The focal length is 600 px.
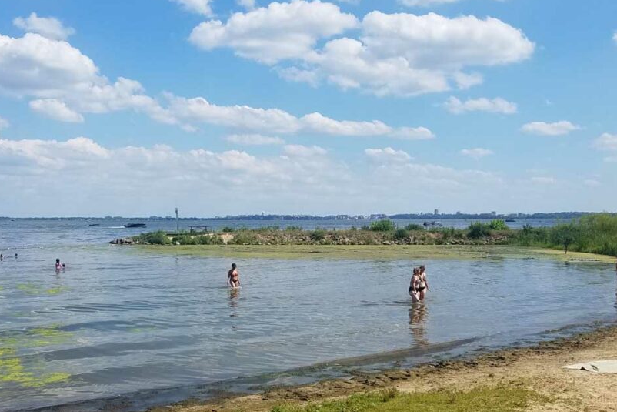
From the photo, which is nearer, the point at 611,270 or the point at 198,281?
the point at 198,281

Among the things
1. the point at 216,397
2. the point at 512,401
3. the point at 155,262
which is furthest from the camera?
the point at 155,262

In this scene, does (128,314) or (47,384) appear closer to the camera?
(47,384)

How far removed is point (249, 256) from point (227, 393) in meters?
43.0

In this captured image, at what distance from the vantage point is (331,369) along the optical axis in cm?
1485

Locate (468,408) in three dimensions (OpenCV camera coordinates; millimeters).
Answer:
(2728, 3463, 10267)

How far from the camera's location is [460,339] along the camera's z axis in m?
18.6

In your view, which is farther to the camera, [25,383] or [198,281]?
[198,281]

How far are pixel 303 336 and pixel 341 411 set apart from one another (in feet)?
28.6

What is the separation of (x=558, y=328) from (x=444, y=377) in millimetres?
9072

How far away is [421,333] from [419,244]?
189 feet

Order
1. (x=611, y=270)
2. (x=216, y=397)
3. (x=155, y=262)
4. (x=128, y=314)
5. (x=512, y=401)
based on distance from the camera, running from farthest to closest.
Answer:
(x=155, y=262) > (x=611, y=270) > (x=128, y=314) > (x=216, y=397) > (x=512, y=401)

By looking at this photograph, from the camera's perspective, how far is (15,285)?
111 feet

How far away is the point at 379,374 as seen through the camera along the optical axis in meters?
14.1

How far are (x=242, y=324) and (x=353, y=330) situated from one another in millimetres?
3970

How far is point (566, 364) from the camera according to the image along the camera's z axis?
46.0 feet

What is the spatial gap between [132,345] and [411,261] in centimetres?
3509

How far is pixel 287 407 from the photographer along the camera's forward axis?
35.8 feet

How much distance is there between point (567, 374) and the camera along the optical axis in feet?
41.7

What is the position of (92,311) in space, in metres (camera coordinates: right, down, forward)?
(-8.85, 4.33, 24.39)

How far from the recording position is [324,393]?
41.0ft

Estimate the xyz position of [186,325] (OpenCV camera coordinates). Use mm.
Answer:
(-4307, 4215, 21043)

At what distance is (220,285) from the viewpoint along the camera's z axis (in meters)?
32.9
